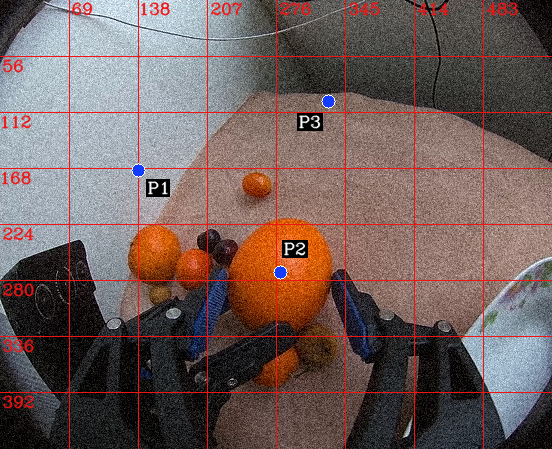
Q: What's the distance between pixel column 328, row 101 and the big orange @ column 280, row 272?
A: 201 millimeters.
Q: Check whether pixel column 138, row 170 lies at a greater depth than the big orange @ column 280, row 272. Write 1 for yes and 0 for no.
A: 1
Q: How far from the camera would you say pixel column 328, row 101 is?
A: 211 millimeters.
